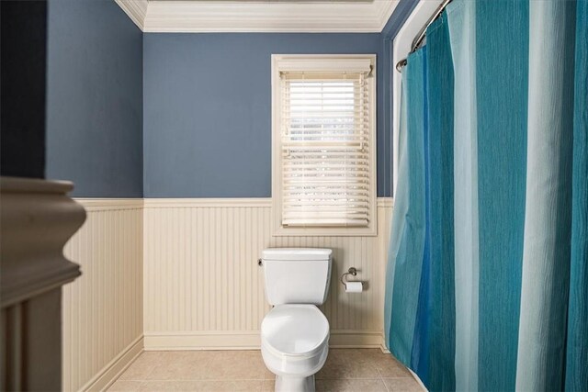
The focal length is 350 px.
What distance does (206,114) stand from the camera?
2.48 metres

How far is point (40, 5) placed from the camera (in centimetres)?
38

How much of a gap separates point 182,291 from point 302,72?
5.86 ft

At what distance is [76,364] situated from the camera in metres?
1.72

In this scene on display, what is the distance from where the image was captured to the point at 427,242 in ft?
5.78

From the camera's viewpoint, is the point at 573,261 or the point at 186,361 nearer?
the point at 573,261

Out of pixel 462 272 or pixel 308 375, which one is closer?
pixel 462 272

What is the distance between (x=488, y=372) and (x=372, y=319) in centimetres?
139

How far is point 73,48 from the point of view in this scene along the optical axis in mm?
1676

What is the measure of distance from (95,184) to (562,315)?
2.04 meters

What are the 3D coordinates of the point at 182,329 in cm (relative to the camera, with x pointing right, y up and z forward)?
(-80, -95, 247)

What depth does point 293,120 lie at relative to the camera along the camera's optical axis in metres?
2.48

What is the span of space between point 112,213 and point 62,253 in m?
1.86

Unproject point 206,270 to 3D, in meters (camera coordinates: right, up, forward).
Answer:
(-0.63, -0.53, 2.47)

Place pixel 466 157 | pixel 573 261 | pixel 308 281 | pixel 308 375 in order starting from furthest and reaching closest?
pixel 308 281, pixel 308 375, pixel 466 157, pixel 573 261

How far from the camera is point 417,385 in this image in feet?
6.68

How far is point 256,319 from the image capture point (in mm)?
2469

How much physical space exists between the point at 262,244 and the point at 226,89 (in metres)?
1.14

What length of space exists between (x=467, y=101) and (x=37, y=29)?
1329mm

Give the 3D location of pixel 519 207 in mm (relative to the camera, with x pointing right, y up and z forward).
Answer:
(684, -36, 1050)

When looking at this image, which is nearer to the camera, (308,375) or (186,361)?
(308,375)

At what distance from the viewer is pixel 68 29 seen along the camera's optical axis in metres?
1.64

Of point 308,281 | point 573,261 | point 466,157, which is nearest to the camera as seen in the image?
point 573,261
